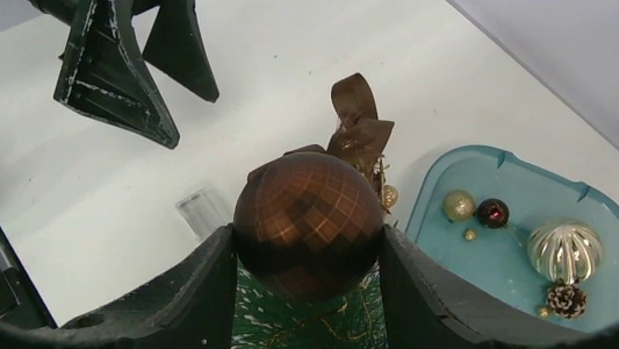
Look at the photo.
When the dark red ball located at column 494, row 213 and the brown faceted ball ornament located at column 308, row 222 are compared by distance to the camera, the closer is the brown faceted ball ornament.
Seen from the camera, of the bow located at column 357, row 123 and the tray located at column 494, row 262 the further one is the tray.
The distance between the lens and the pine cone located at column 567, row 300 is 49.6 centimeters.
The gold ball located at column 459, row 205 is approximately 3.8 centimeters in width.
The depth of the silver ribbed ball located at column 563, row 248 is 48.8 centimeters.
